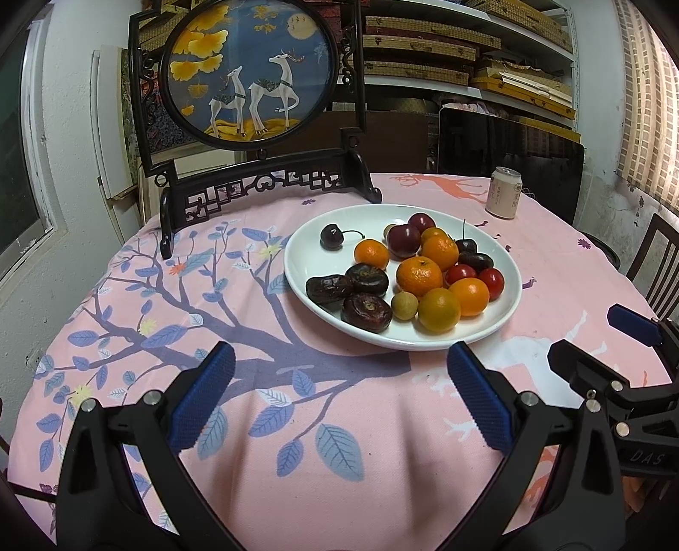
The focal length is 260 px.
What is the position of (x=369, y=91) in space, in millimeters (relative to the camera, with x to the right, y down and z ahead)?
(141, -871, 1017)

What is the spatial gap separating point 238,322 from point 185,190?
0.928 feet

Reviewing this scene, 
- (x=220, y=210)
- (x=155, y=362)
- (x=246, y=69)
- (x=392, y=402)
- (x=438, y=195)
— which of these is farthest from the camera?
(x=438, y=195)

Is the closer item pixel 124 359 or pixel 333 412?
pixel 333 412

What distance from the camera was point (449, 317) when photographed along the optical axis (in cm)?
20.1

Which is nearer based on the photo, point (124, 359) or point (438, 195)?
point (124, 359)

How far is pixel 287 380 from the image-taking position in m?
0.191

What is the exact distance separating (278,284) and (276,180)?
25.0 cm

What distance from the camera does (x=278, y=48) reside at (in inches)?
11.98

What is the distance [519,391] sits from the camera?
165 millimetres

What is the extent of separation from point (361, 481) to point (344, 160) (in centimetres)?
49.8

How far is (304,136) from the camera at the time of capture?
3.475 ft

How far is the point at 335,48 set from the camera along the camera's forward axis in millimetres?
339

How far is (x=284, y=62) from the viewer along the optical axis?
0.325m

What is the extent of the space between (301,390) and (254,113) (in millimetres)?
407

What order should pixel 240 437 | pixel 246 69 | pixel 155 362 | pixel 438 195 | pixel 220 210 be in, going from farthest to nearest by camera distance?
1. pixel 438 195
2. pixel 220 210
3. pixel 246 69
4. pixel 155 362
5. pixel 240 437

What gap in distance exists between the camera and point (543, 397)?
15.5 centimetres

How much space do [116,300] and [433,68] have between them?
4.428 ft

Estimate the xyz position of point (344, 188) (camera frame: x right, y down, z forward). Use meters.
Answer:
(0.010, -0.178, 0.515)

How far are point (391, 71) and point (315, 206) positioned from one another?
924 millimetres

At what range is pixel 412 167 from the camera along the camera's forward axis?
1.119 meters

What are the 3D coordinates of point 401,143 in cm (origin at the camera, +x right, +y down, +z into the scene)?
(28.2, -59.7, 106.0)

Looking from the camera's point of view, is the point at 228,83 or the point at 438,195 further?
the point at 438,195
